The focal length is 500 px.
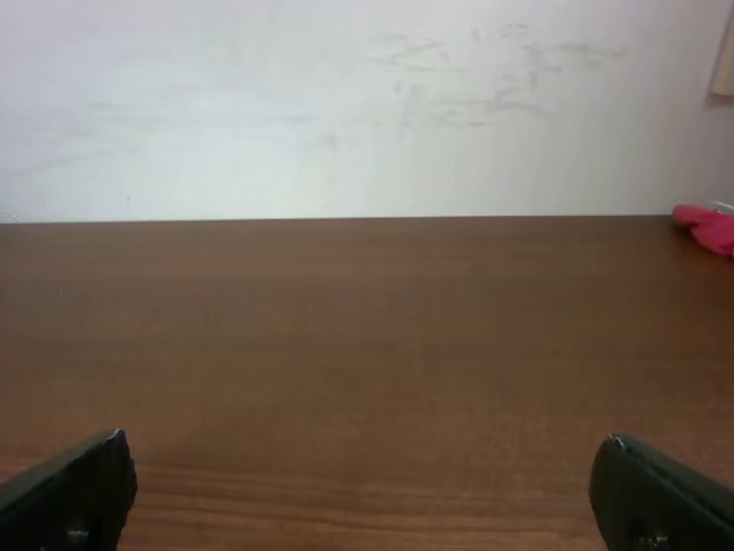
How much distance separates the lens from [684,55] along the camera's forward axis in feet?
1.700

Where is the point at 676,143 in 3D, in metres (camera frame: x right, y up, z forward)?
(0.352, 0.150, 0.561)

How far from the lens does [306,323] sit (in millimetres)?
431

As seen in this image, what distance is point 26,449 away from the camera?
1.047ft

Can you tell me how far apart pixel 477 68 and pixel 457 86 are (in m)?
0.027

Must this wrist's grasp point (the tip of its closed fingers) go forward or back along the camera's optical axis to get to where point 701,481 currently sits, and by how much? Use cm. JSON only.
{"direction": "back", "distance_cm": 2.3}

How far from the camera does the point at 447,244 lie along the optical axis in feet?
1.821

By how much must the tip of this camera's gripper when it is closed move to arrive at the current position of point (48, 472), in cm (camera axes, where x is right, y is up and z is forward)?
(-4.6, 0.5, -2.3)

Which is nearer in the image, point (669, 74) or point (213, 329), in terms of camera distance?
point (213, 329)

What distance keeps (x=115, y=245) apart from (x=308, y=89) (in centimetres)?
29.0

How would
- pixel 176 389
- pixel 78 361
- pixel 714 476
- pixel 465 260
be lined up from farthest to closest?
pixel 465 260, pixel 78 361, pixel 176 389, pixel 714 476

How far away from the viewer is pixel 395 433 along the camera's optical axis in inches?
12.65

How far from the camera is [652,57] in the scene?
1.709 feet

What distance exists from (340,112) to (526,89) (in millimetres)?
208

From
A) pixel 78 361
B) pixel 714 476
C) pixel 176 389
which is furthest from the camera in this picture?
pixel 78 361

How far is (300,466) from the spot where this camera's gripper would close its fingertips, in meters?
0.226

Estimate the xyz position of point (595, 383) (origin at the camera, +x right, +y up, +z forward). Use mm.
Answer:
(163, -77, 355)

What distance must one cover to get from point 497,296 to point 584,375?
0.118m

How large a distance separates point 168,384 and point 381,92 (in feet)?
1.237

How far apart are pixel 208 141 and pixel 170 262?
15.5 cm

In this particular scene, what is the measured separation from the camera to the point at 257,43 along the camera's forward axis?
533mm

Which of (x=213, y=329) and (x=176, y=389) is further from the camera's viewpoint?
(x=213, y=329)

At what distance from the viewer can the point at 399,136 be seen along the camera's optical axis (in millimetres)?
576

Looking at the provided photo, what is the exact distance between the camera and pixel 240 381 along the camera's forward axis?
1.215 feet

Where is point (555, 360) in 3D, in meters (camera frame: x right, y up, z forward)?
(0.144, -0.065, 0.380)

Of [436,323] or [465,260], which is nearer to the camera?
[436,323]

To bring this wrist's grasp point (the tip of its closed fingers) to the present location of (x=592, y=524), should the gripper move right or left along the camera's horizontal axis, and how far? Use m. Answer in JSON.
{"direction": "right", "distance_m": 0.120}
